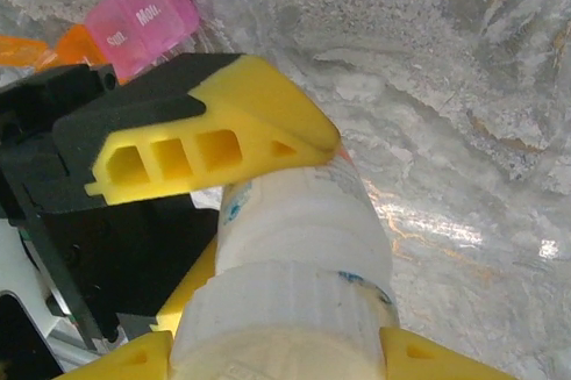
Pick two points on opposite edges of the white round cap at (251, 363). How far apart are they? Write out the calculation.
Actual size: about 3.5 cm
Edge pixels: (171, 363), (383, 363)
Size in pixels = 383 - 171 = 212 px
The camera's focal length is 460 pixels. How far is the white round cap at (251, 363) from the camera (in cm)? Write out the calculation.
Distance = focal length * actual size / size in pixels = 460 * 3.5 / 212 = 7.6 cm
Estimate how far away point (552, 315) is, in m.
0.252
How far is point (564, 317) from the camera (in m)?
0.250
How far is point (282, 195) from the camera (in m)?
0.106
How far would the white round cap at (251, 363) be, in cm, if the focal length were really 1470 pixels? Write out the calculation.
Distance = focal length * actual size / size in pixels = 1470 * 3.5 / 212 = 24.3 cm
